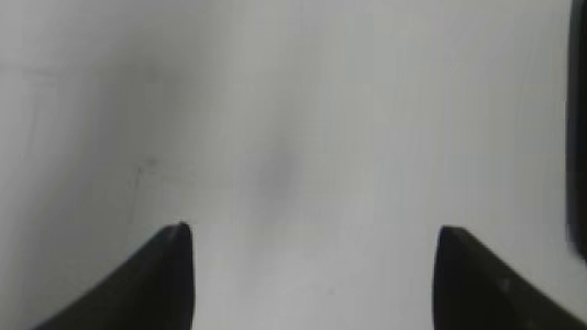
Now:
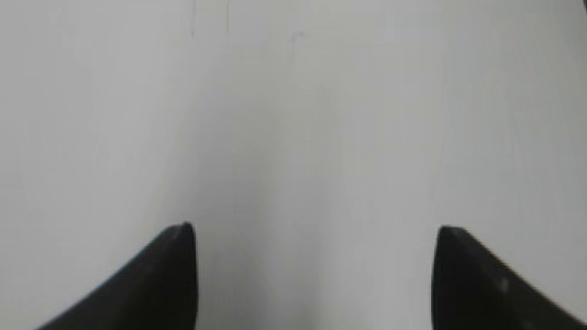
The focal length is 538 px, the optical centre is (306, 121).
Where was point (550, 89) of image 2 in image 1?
hidden
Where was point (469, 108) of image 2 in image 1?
[360, 280]
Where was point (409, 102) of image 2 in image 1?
[275, 266]
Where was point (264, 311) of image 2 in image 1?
out of view
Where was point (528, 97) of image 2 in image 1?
hidden
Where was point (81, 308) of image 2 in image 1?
on the gripper
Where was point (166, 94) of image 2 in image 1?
out of view
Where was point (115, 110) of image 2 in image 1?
out of view
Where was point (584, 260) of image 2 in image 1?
out of view
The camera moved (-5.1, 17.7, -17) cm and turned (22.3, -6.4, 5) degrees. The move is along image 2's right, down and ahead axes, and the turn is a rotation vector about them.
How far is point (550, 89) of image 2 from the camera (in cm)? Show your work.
Match in image 1: hidden, so can't triangulate
Depth by eye ≈ 38.3 cm
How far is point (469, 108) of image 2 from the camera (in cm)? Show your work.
Match in image 1: (360, 280)
Lens distortion: small
With the camera's turn undone = (360, 280) rotated by (-22.3, 6.4, -5) degrees = (470, 550)
Disparity in y = 550 - 108 = 442 px
Pixels from centre = 550 - 121 = 429 px
Depth = (focal length · move down - pixels from centre · move ahead) / disparity = (538 · 17.7 - 429 · (-17)) / 442 = (9522.6 - (-7293)) / 442 = 16815.6 / 442 = 38.0 cm
